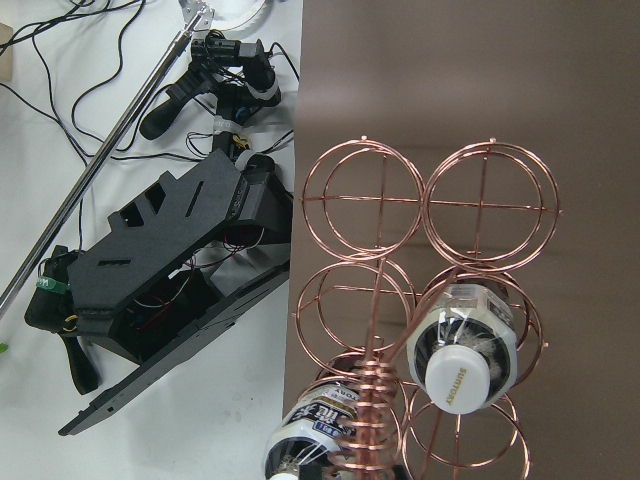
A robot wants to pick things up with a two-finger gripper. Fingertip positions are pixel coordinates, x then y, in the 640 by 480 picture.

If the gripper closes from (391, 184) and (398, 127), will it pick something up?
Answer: Yes

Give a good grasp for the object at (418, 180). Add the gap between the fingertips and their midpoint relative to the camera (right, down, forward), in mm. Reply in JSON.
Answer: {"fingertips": [[364, 162], [366, 130]], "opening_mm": 34, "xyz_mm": [47, -102, 493]}

